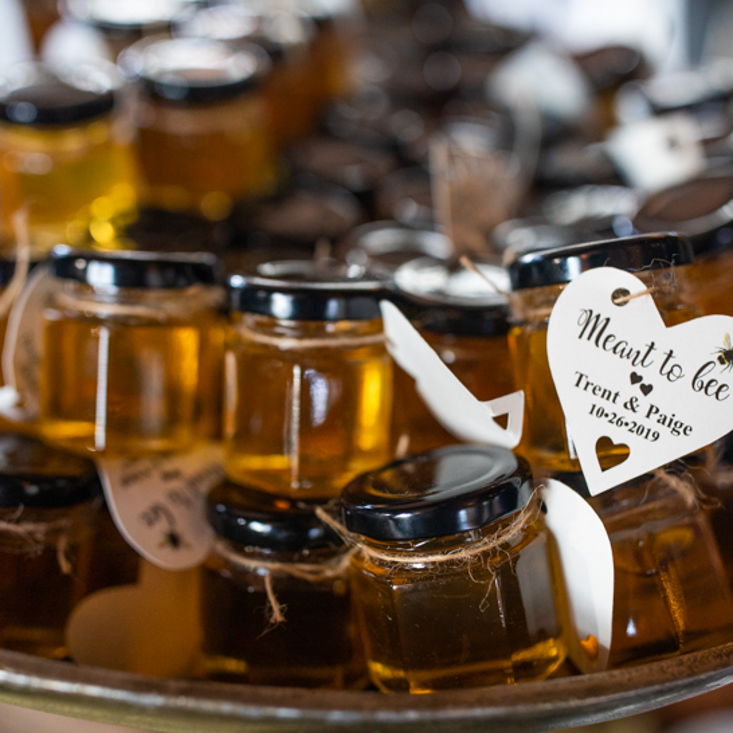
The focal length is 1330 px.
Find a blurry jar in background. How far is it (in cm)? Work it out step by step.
Pixel: (540, 301)
Edges: (521, 449), (637, 236)
Size in pixels = sqrt((637 - 521)^2 + (449 - 236)^2) = 243 px
Real size ≈ 5.4 cm
Depth = focal length * real size / size in pixels = 1330 * 5.4 / 243 = 29.6 cm
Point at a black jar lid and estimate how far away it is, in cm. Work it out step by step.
Pixel: (436, 494)
Edges: (341, 512), (532, 477)
Size in pixels = sqrt((532 - 341)^2 + (512 - 477)^2) = 194 px
Real size ≈ 4.2 cm
Depth = focal length * real size / size in pixels = 1330 * 4.2 / 194 = 28.8 cm
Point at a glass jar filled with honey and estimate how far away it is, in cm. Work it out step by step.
Pixel: (455, 572)
Edges: (420, 457), (487, 685)
Size in pixels = sqrt((487 - 420)^2 + (685 - 457)^2) = 238 px
Real size ≈ 5.3 cm
Depth = focal length * real size / size in pixels = 1330 * 5.3 / 238 = 29.6 cm
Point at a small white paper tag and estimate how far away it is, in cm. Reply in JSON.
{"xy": [646, 375], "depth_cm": 28.8}
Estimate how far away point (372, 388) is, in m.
0.33
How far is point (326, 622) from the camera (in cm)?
31.7
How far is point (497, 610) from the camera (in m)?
0.29
